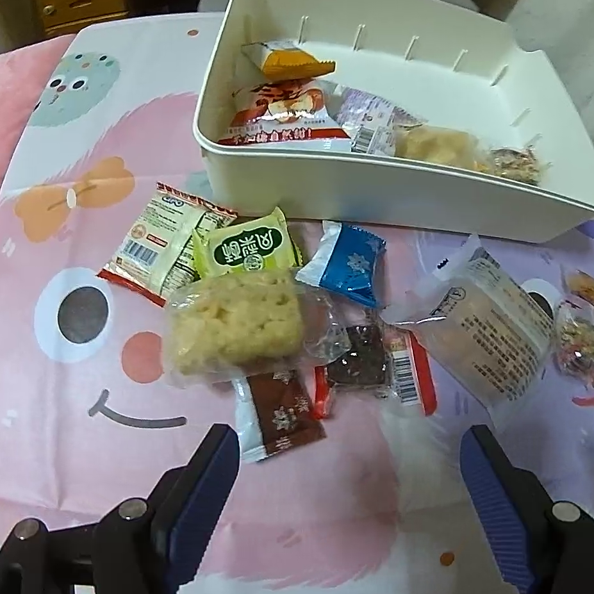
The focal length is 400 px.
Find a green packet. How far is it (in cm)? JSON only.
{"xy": [256, 245], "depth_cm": 24.5}
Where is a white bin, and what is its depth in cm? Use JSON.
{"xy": [452, 66], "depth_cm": 36.6}
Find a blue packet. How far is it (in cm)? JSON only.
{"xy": [341, 265], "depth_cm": 24.2}
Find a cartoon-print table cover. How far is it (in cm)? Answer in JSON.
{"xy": [348, 563], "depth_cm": 23.1}
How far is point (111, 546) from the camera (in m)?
0.06
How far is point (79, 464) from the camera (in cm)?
20.6
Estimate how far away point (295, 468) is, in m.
0.24
